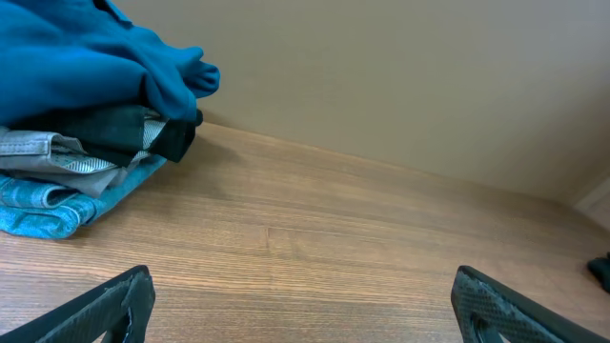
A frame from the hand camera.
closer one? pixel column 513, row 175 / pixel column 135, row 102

pixel column 135, row 102

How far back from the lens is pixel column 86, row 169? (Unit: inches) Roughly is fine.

11 inches

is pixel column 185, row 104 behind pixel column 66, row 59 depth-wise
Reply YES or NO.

YES

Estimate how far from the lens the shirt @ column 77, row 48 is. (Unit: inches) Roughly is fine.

11 inches

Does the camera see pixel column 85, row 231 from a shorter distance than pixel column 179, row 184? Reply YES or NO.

YES

